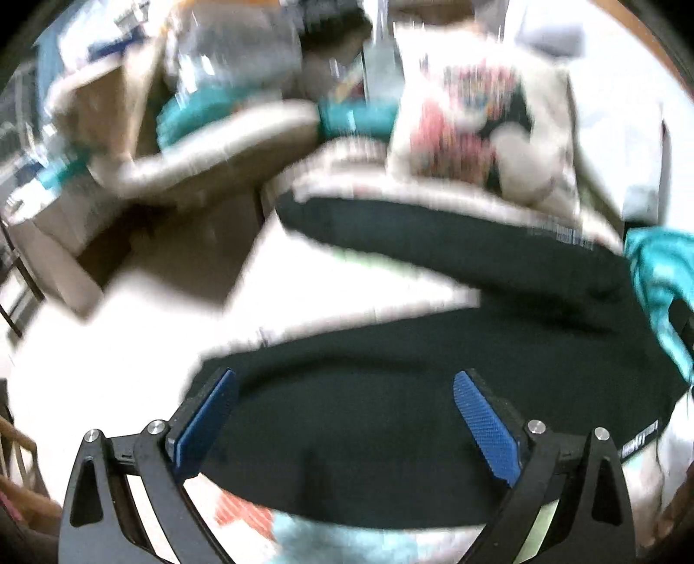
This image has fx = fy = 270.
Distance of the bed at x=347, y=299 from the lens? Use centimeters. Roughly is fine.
I'd estimate 24cm.
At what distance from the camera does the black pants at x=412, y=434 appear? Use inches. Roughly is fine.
It's roughly 6in from the lens.
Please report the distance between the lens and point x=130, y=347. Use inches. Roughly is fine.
22in.
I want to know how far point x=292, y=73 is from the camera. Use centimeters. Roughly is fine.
Maybe 54cm.
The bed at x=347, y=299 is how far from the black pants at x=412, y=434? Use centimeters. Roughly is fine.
About 13cm apart.
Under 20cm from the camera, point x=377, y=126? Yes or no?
no
